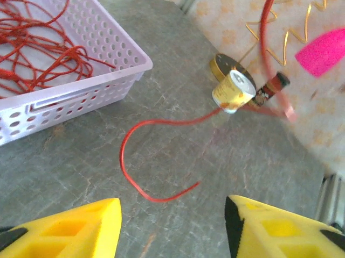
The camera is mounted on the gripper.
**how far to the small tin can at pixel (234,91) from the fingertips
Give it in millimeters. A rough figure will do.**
approx. 393 millimetres

